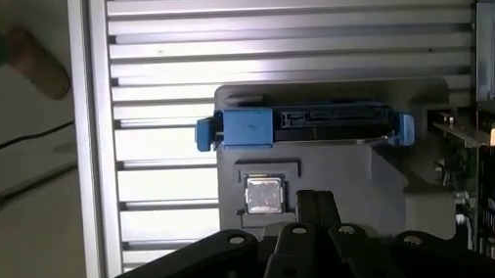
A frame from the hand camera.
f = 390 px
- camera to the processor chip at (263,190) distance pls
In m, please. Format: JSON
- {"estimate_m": 0.348}
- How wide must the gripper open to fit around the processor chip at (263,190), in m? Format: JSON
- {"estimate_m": 0.034}
